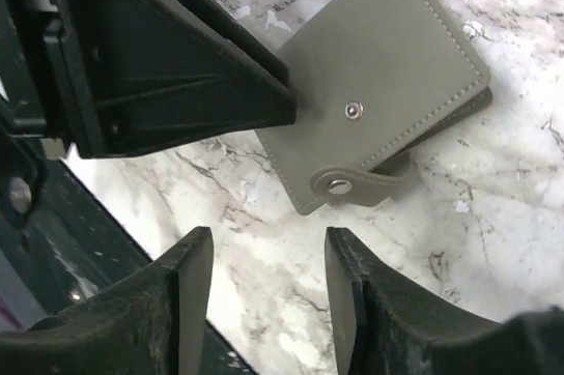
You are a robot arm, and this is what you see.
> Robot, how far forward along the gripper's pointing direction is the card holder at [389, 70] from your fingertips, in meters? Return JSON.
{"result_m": 0.066}
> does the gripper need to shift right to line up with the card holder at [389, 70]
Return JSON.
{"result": true}
